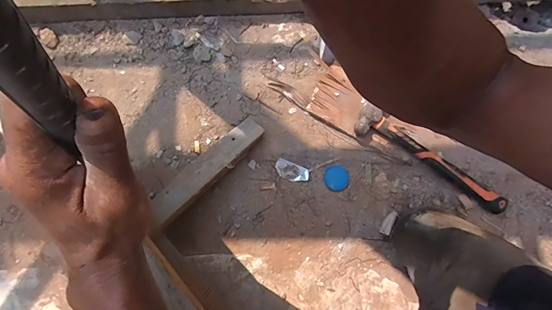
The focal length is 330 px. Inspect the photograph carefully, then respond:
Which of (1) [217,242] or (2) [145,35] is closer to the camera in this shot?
(1) [217,242]

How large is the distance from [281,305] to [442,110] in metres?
0.532

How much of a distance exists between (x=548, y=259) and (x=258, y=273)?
608 millimetres

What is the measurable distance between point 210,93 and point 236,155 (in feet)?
0.590

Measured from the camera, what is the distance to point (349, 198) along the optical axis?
0.728 meters

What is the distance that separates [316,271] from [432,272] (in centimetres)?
22.8

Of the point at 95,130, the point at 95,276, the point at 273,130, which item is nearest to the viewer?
the point at 95,130

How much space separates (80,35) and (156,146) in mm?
355

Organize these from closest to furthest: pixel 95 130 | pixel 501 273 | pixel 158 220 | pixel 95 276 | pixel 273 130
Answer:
pixel 95 130, pixel 95 276, pixel 501 273, pixel 158 220, pixel 273 130

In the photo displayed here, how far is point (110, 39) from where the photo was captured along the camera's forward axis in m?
0.814

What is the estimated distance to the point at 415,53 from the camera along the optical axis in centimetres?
20.7

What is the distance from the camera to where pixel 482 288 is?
49.0 centimetres

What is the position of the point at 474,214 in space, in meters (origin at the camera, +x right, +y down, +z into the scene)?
(0.437, 0.132, 0.725)

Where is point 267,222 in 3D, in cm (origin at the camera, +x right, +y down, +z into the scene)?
(-1.9, 14.6, 71.5)

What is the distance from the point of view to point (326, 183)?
735 millimetres

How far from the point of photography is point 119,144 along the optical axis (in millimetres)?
177

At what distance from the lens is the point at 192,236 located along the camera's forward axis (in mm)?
682

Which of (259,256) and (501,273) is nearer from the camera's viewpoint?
(501,273)

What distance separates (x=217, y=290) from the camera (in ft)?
2.177

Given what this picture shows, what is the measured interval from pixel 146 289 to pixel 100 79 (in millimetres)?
707

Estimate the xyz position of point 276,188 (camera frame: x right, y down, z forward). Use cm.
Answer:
(0.2, 7.4, 73.1)

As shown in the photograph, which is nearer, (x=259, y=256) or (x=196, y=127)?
(x=259, y=256)

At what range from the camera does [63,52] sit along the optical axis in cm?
80.2
